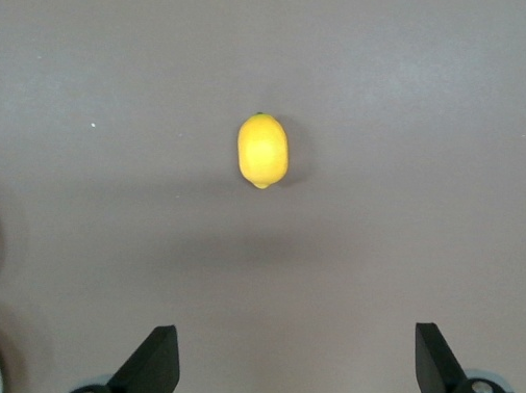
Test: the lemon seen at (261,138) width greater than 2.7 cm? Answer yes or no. yes
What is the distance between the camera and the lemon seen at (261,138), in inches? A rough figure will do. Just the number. 18
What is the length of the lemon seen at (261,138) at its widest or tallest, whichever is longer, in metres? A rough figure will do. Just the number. 0.09
